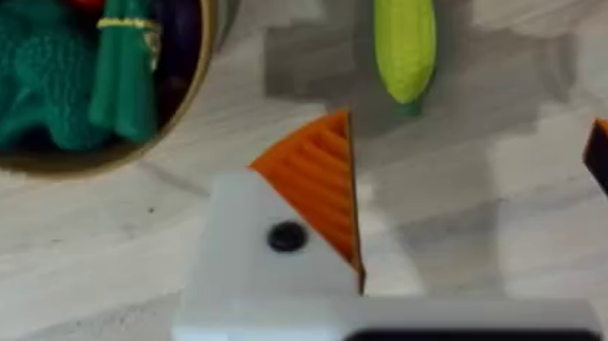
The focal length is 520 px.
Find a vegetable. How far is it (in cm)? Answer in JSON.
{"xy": [404, 20], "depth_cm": 27.1}
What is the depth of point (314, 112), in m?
0.317
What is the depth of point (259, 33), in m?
0.300
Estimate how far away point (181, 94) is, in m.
0.249
